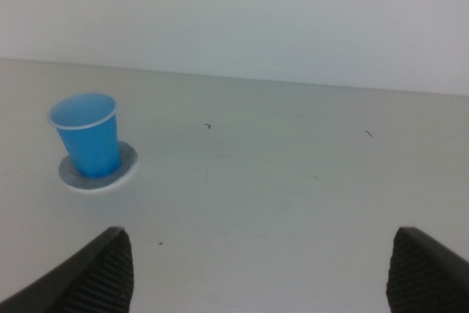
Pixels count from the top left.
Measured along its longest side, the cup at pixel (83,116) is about 9.1 cm.
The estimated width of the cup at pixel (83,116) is 5.5 cm.
